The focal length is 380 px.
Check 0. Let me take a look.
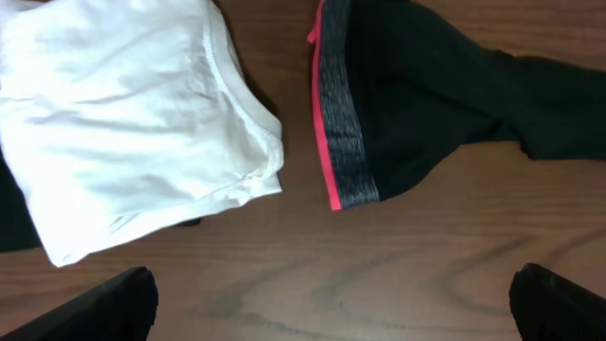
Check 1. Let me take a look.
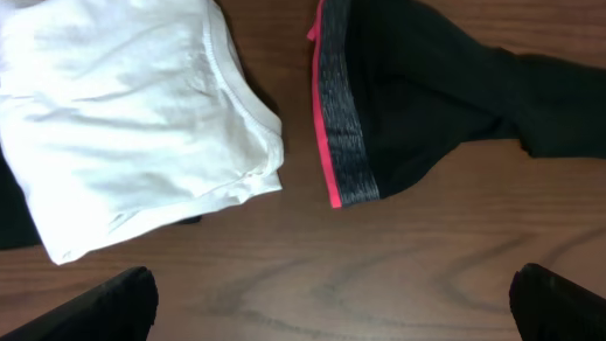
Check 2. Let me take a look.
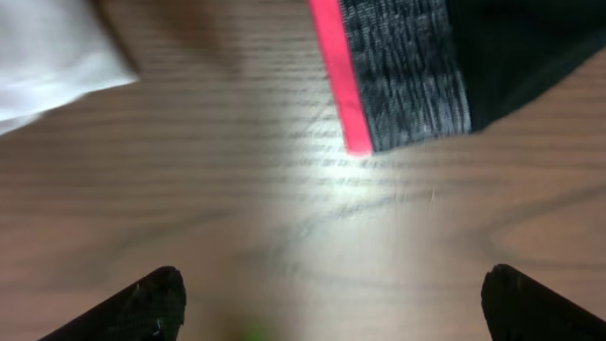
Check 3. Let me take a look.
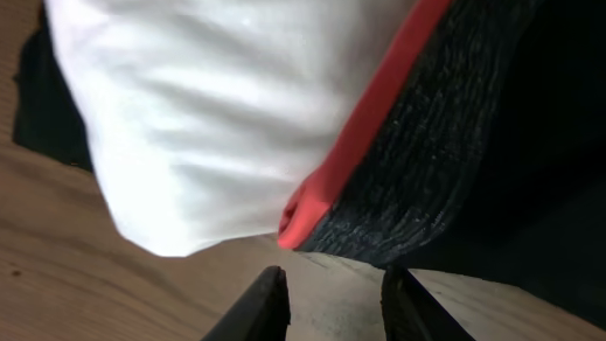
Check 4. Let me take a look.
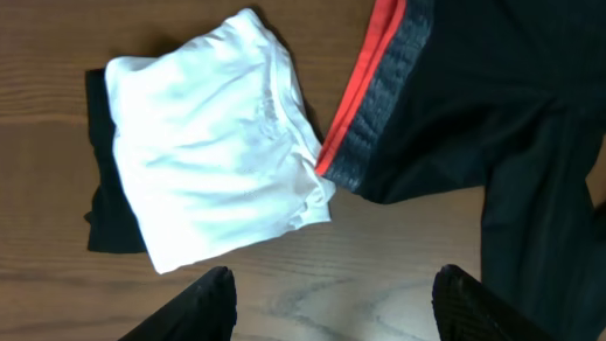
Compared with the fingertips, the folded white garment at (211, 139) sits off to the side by 0.12 meters left.
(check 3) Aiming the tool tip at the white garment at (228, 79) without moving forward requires 0.04 meters left and 0.03 meters up.
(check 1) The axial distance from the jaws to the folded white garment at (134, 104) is 0.22 meters.
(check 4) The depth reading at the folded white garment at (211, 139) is 0.37 meters.
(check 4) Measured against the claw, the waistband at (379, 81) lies right.
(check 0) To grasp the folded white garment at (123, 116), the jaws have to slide left.
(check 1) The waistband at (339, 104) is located 0.28 meters from the end effector's fingertips.
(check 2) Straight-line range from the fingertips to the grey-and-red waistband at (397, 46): 0.08 meters.
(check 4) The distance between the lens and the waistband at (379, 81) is 0.43 meters.
